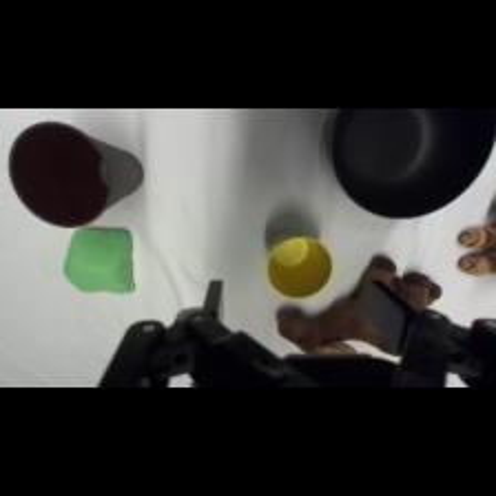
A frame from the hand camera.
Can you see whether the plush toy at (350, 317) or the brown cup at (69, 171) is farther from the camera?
the plush toy
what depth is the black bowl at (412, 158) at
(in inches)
approx. 13.8 in
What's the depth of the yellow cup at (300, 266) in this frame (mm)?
approx. 384 mm
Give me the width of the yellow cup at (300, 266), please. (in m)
approx. 0.083 m
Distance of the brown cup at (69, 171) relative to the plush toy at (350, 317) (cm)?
approx. 40.3 cm
